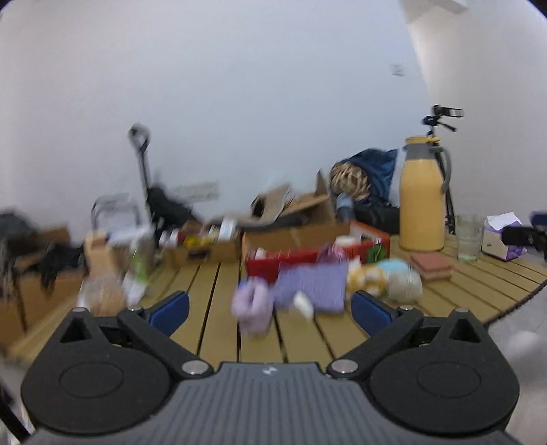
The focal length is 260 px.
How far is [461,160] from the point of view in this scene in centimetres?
183.0

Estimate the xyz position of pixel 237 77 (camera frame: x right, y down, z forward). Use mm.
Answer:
(-175, -812, 1179)

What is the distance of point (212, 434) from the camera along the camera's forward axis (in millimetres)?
37

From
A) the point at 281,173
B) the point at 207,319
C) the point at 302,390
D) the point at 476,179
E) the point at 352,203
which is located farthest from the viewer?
the point at 476,179

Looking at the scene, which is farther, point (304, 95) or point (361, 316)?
point (304, 95)

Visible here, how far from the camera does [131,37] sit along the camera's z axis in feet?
3.379

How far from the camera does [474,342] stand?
6.1 centimetres

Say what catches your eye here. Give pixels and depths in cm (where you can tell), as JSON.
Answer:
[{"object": "lilac rolled cloth", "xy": [251, 305], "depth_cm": 35.8}, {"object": "brown sponge", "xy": [432, 265], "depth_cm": 43.7}, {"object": "tissue box", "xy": [493, 242]}, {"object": "purple cloth", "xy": [313, 286], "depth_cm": 41.1}, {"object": "pale green ball", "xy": [404, 288], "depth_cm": 36.2}, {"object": "glass", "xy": [468, 238]}]

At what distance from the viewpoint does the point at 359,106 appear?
1.278m

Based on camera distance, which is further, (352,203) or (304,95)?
(304,95)

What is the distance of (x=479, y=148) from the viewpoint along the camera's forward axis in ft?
5.031

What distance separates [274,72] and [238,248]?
40.40 inches

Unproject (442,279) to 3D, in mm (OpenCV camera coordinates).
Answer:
(354, 100, 432)

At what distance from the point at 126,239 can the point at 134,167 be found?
76.4cm

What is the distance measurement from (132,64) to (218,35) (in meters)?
0.523

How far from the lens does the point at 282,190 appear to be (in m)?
1.059

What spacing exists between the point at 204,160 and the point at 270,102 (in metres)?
0.461

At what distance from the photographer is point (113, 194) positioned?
3.944 ft
